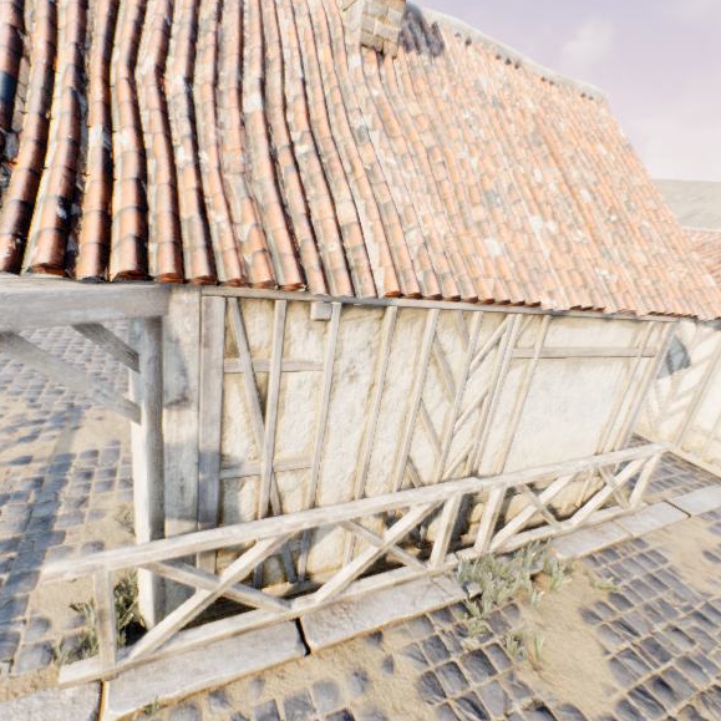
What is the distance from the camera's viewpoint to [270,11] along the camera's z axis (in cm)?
380

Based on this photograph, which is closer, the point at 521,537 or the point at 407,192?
the point at 407,192

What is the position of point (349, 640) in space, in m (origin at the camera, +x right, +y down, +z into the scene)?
(-0.10, 2.45, 3.47)

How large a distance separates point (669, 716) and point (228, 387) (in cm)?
446

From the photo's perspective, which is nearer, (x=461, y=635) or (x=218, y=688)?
(x=218, y=688)

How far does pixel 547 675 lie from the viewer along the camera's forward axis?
3.43m

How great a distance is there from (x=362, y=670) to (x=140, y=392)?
9.27 feet

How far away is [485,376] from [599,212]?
2898 mm

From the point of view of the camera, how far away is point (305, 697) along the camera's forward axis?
3014 millimetres

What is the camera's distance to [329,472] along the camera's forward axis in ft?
11.5

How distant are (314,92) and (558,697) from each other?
18.4ft

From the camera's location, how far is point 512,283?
3546 mm

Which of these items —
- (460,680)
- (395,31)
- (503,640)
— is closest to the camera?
(460,680)

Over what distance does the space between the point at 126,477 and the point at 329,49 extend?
532cm

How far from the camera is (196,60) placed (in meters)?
3.15

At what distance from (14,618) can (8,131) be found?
3619 millimetres

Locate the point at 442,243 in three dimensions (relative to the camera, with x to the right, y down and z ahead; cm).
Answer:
(71, -101, 345)

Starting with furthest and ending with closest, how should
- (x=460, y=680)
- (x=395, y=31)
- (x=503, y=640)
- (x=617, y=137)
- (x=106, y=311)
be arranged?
(x=617, y=137) > (x=395, y=31) > (x=503, y=640) > (x=460, y=680) > (x=106, y=311)

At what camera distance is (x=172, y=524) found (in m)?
3.01

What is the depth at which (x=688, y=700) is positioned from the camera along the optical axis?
3409mm

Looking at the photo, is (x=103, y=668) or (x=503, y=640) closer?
(x=103, y=668)

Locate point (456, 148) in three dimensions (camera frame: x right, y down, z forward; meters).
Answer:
(1.00, -2.22, 4.18)

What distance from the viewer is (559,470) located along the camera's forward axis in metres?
4.45
